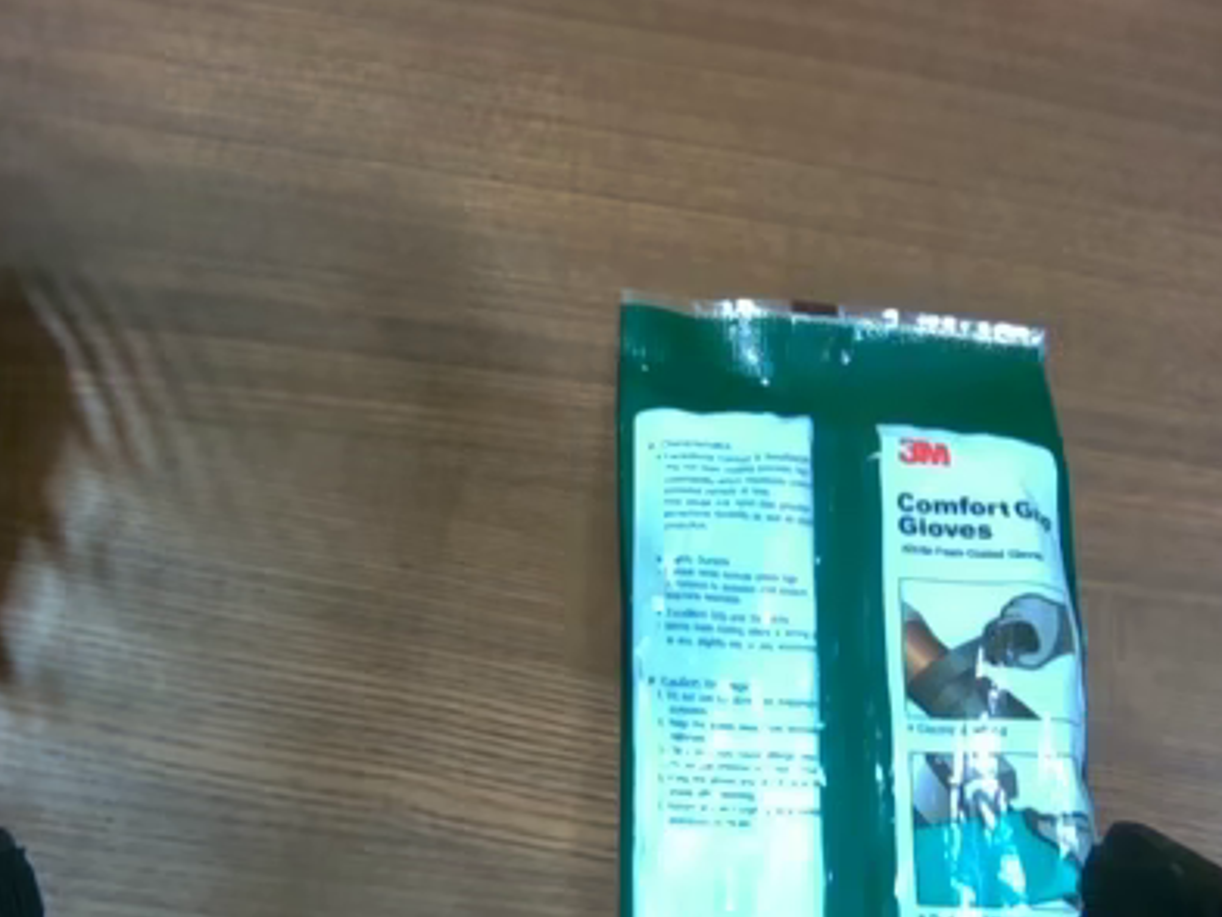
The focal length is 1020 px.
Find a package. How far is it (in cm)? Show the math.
Position in the image: (852, 778)
Edge pixels: (628, 692), (1083, 692)
Apparent span = 1083 - 628 = 455 px
Actual span ≈ 12.4 cm
Distance = focal length * actual span / apparent span = 1020 * 12.4 / 455 = 27.8 cm
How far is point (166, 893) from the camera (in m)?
0.249
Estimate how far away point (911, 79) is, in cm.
36.3
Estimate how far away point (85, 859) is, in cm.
25.0
